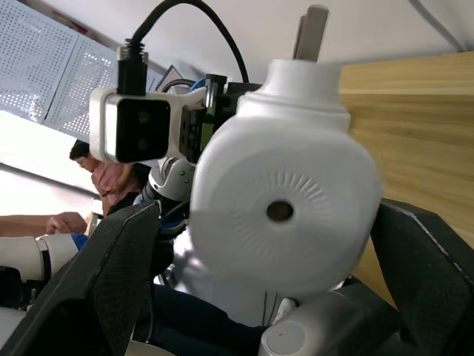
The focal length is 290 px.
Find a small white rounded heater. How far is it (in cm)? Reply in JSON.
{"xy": [285, 199], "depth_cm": 8.3}
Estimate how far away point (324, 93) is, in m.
0.082
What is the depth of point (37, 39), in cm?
112.1
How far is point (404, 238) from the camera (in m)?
0.077
